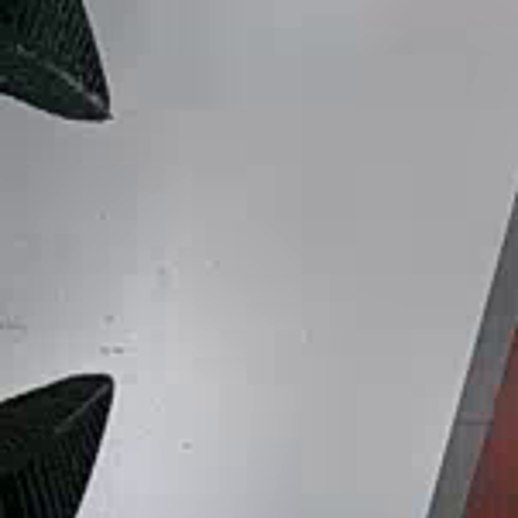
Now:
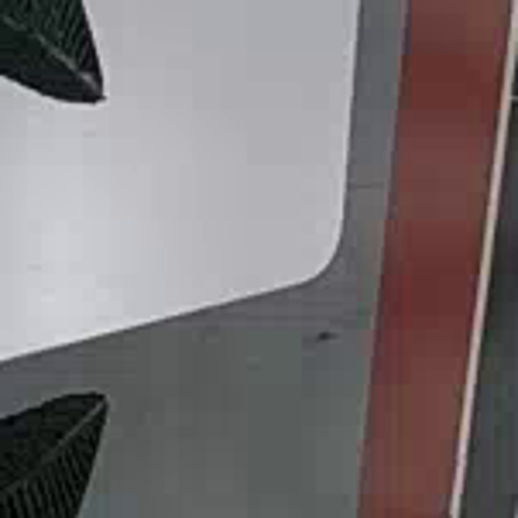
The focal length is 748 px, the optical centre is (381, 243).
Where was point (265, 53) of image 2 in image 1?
[384, 360]
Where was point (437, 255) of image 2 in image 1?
out of view
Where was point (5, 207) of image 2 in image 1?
[95, 502]
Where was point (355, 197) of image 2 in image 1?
[451, 429]
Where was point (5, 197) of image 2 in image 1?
[98, 492]
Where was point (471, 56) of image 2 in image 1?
out of view
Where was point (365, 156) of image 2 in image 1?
[470, 389]
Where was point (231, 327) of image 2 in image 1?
out of view
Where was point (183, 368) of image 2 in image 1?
out of view
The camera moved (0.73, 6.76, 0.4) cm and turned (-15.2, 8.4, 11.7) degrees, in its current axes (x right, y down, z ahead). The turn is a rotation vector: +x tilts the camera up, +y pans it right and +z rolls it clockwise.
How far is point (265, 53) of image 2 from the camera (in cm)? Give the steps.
In image 1: (384, 360)
Lens distortion: small
Without the rotation = (384, 360) rotated by (15.2, -8.4, -11.7) degrees = (278, 170)
Parallax in y = 170 − 53 = 117 px
Pixels from centre = 170 − 243 = -73 px
Depth = (focal length × move down − pixels from centre × move ahead) / parallax = (748 × 6.76 − (-73) × 0.4) / 117 = (5056.48 − (-29.2)) / 117 = 5085.68 / 117 = 43.5 cm
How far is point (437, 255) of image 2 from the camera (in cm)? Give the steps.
In image 1: out of view, so can't triangulate
Depth ≈ 263.3 cm
